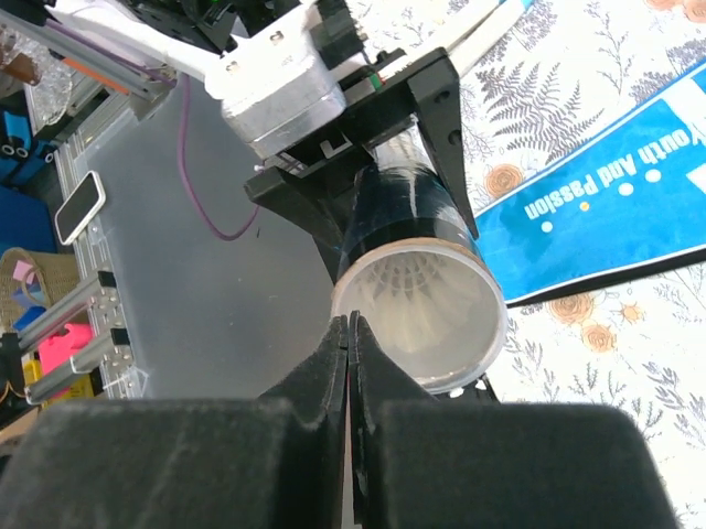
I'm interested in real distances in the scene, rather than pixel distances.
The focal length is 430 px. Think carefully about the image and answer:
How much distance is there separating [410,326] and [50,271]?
1873 mm

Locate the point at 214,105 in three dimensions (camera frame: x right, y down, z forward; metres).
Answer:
(-0.222, -0.263, 0.690)

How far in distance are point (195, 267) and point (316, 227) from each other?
0.47 meters

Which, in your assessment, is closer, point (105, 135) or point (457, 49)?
point (457, 49)

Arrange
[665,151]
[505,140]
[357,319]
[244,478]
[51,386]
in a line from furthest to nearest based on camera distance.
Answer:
[51,386], [505,140], [665,151], [357,319], [244,478]

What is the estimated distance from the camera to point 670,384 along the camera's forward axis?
1.273 ft

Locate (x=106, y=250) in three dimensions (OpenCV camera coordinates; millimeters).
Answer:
(-442, -33, 771)

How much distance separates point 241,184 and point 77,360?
425 millimetres

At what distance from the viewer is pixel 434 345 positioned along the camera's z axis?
7.27 inches

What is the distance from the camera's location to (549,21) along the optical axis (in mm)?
474

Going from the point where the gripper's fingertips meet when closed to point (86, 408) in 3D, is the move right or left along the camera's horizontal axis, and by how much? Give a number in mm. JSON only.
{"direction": "left", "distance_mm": 20}

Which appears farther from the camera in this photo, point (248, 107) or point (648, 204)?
point (648, 204)

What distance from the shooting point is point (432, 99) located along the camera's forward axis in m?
0.20

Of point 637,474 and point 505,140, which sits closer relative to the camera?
point 637,474

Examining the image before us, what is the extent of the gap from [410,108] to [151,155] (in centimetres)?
64.8

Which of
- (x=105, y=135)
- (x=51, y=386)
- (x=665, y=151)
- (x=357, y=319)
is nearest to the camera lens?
(x=357, y=319)

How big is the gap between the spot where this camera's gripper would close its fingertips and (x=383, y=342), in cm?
4.1

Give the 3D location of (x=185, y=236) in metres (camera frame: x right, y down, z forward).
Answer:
(-0.265, -0.052, 0.684)

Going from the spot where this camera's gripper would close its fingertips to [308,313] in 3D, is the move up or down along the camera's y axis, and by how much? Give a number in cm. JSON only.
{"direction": "down", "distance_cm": 3.9}

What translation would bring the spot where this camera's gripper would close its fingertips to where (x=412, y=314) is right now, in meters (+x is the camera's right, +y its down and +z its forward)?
(0.027, 0.001, 0.041)

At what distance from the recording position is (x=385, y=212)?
7.57 inches

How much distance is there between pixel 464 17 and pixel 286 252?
1.182 feet

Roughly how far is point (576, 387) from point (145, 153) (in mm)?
744

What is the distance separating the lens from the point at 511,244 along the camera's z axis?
1.455 ft

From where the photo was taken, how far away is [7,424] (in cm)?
81.1

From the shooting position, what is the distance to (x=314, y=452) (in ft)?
0.16

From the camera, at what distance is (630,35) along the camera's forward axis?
437 millimetres
